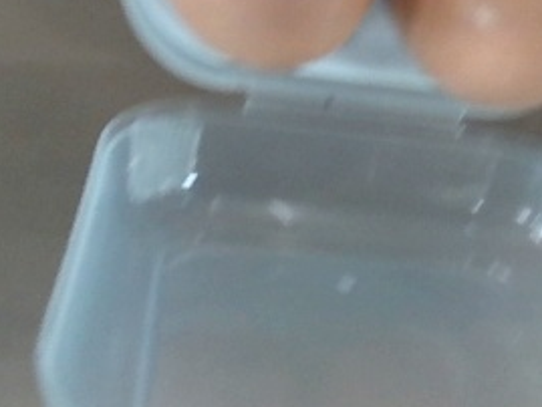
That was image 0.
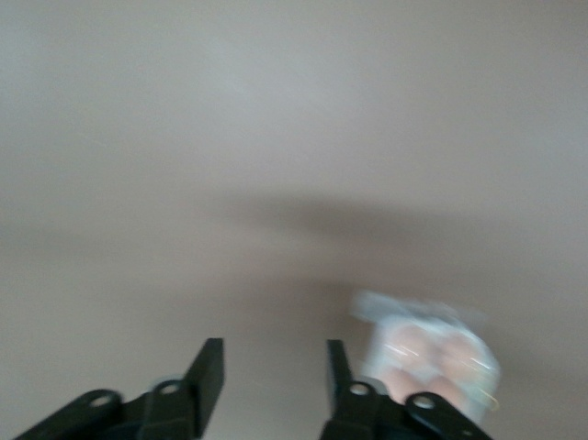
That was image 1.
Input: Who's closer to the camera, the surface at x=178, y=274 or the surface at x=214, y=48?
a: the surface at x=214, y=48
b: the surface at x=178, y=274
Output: a
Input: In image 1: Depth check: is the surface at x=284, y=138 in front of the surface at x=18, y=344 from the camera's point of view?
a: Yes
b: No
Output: a
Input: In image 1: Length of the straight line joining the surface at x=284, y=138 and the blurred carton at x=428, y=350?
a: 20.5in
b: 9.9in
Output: b
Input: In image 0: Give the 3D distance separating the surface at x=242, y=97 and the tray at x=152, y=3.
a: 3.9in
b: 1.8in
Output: b
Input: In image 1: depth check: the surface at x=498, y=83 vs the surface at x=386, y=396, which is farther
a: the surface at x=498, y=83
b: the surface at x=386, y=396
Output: a
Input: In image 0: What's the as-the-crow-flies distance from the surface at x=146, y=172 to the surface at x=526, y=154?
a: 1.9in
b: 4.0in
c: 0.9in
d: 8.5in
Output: b
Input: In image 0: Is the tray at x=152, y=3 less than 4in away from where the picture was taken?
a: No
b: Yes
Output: a
